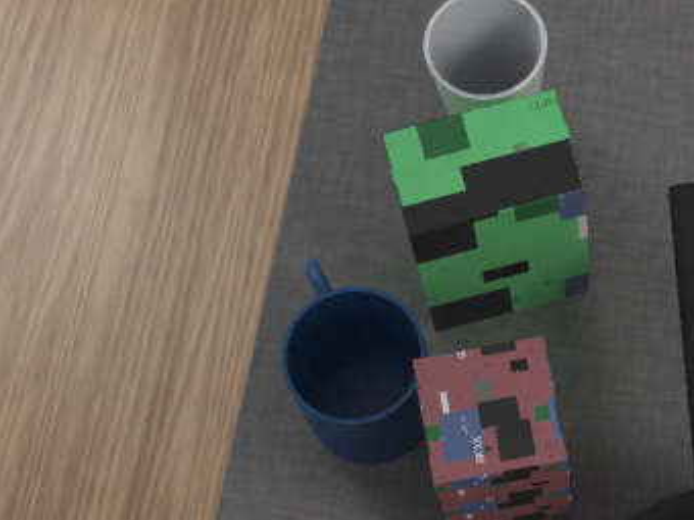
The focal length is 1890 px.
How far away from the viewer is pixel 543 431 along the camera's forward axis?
955 millimetres

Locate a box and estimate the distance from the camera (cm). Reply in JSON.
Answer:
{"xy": [497, 445], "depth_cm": 95.5}

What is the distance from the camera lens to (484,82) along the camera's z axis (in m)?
1.221

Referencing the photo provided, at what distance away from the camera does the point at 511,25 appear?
3.791ft

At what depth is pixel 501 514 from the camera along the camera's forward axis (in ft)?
3.402

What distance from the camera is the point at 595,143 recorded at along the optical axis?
121.0 centimetres

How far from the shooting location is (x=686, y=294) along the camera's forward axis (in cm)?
102.9

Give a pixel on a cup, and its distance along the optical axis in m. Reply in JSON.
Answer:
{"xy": [484, 49], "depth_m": 1.188}

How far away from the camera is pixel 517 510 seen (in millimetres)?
1034
